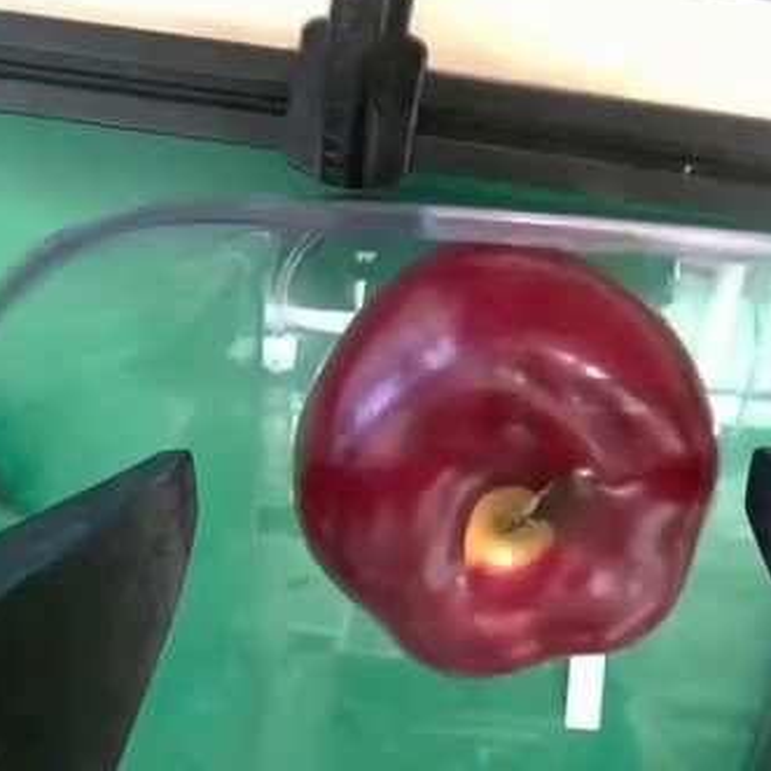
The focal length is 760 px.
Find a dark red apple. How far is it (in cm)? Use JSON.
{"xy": [503, 491], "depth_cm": 11.3}
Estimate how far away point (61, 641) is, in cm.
7.1
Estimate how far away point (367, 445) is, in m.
0.11
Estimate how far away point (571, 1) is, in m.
0.16
